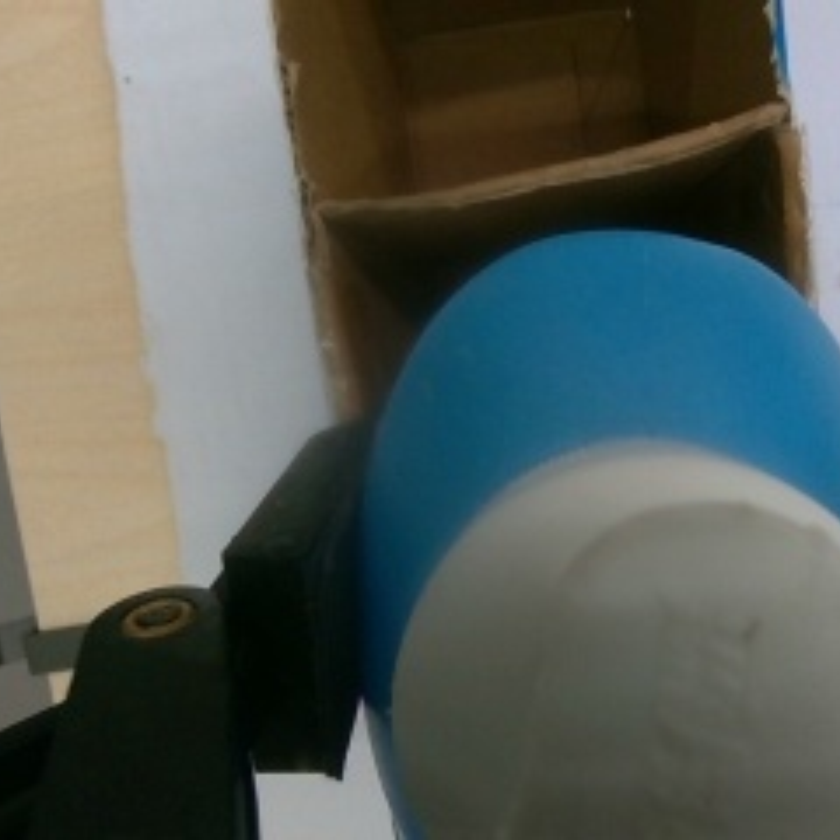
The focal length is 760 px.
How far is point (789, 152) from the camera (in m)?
0.149
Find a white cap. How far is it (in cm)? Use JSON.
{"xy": [663, 680], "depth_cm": 5.5}
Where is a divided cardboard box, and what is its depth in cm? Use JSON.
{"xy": [509, 120], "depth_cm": 30.6}
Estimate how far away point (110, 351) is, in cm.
34.2
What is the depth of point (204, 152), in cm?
32.3
